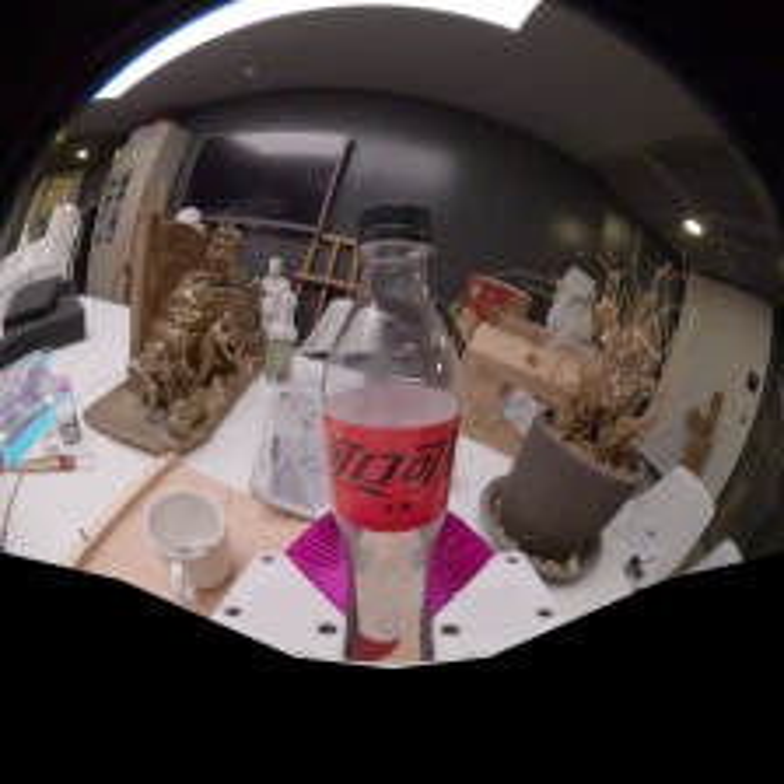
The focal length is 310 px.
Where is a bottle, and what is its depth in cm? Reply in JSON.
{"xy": [390, 386], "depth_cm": 8.9}
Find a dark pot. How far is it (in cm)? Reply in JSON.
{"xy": [558, 502], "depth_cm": 35.7}
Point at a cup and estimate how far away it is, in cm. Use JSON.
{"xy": [187, 526], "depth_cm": 26.5}
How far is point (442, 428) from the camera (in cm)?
9.5
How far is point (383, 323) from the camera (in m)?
0.092
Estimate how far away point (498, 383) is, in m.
0.684
